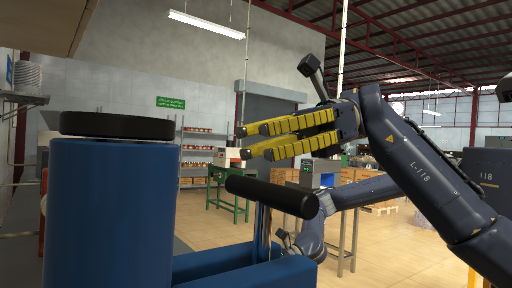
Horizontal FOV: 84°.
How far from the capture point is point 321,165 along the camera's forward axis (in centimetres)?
320.4

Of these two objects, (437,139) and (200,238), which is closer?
(200,238)

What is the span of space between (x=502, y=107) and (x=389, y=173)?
56.868 feet

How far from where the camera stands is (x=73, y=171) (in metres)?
0.200

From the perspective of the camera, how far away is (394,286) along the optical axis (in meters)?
2.832

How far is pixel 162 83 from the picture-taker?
668.4 cm

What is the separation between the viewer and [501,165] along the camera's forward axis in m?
0.765

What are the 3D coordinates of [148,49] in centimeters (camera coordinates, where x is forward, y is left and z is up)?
(646.0, 241.5, 212.3)

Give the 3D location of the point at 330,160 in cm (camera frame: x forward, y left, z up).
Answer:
(329.5, -85.4, -18.9)

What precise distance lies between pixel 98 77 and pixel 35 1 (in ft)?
20.005

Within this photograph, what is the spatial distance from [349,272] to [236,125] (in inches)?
214.38

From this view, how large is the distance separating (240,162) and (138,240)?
4719mm

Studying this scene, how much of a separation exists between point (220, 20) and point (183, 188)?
4427 millimetres

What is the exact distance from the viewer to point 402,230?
4.818 metres

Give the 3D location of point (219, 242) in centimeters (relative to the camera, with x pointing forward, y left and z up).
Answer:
(371.7, 47.2, -127.3)

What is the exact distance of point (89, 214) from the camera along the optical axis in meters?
0.200

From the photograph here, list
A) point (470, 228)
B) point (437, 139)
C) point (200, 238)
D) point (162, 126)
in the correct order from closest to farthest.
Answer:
point (162, 126), point (470, 228), point (200, 238), point (437, 139)

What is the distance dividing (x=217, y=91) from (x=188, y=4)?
2.176 metres

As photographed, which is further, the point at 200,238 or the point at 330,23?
the point at 330,23

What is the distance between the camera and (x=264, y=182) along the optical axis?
0.345 meters

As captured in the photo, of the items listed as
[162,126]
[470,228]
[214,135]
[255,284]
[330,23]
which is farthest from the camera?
[330,23]

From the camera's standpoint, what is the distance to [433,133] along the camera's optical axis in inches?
618.41

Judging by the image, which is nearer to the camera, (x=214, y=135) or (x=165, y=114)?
(x=165, y=114)
